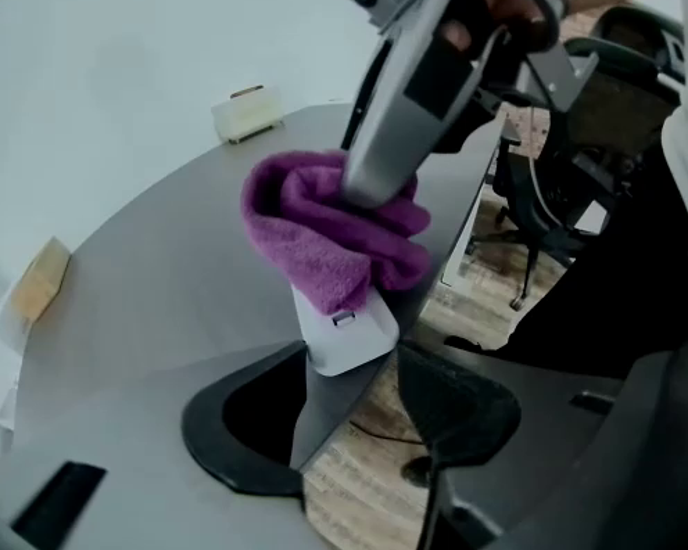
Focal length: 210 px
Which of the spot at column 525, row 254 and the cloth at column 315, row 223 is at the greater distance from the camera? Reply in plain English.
Between the spot at column 525, row 254 and the cloth at column 315, row 223, the greater distance from the camera belongs to the spot at column 525, row 254.
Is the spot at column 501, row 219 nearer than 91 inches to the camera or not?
yes
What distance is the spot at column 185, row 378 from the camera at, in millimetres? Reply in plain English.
Along the camera's viewing axis, the spot at column 185, row 378 is 123 millimetres out.
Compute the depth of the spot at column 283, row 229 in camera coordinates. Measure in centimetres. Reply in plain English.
The camera sees the spot at column 283, row 229 at a depth of 10.0 centimetres.
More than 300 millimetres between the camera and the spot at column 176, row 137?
yes
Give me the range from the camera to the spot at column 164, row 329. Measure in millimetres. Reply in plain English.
In this image, the depth of the spot at column 164, row 329 is roughly 152 millimetres.
